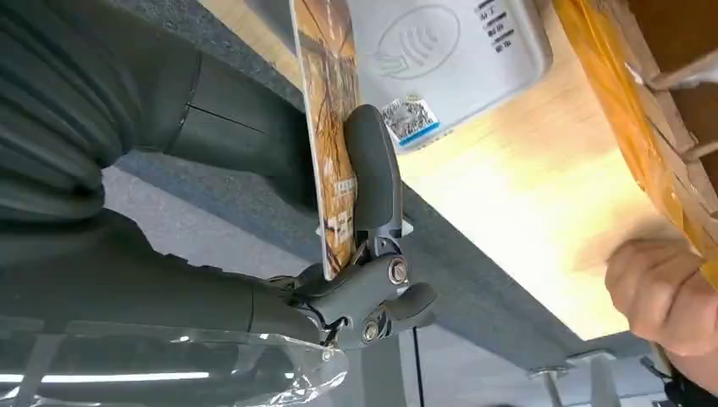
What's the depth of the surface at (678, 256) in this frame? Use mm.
roughly 282 millimetres
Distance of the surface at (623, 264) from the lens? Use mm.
roughly 307 millimetres
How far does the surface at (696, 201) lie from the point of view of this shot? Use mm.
roughly 123 millimetres
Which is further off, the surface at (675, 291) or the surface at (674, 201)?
the surface at (675, 291)
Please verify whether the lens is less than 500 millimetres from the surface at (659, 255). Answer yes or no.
yes
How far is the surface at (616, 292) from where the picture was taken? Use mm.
roughly 310 millimetres
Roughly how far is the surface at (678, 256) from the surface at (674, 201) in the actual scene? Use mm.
roughly 175 millimetres
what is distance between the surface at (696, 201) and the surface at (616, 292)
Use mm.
roughly 228 millimetres
